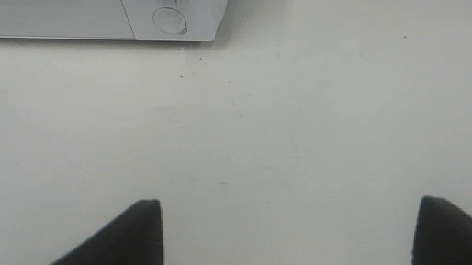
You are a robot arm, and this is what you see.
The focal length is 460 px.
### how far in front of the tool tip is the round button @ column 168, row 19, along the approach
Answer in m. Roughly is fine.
~0.41 meters.

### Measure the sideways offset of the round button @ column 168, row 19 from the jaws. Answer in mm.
Left: 122 millimeters.

